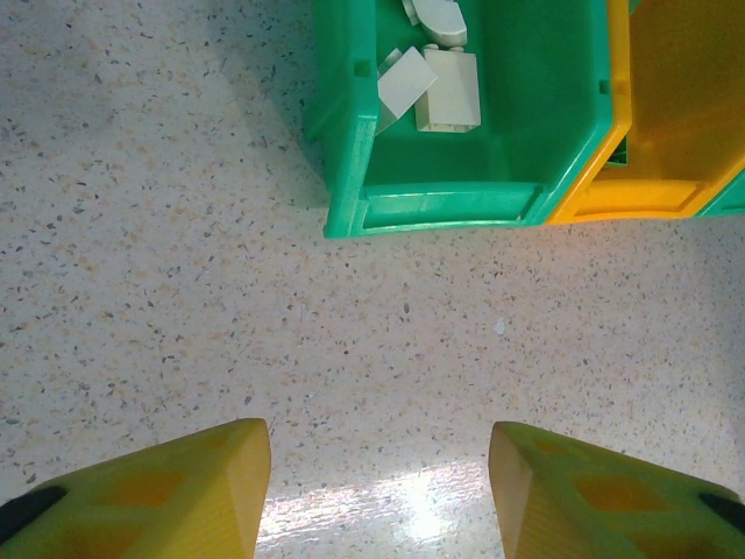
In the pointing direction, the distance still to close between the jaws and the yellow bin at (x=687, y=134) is 226 mm.
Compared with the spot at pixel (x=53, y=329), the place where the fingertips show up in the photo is lower.
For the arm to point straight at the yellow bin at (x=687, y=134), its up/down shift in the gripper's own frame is 26 mm up.
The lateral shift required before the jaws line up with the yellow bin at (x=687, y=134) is 191 mm to the right.
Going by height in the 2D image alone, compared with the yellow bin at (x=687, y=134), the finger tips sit lower.
